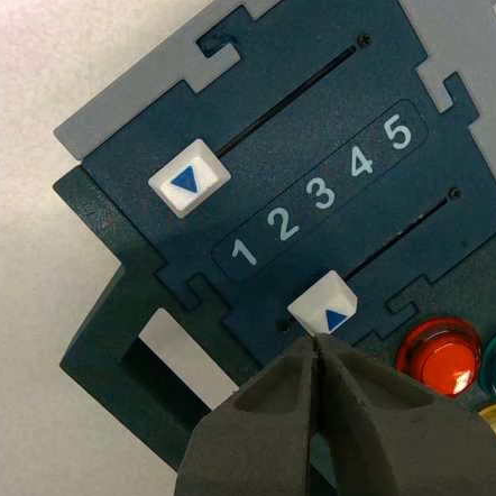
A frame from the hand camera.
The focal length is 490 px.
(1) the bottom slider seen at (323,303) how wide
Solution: 1.9 centimeters
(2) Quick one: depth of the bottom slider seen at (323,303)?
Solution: 14.9 centimeters
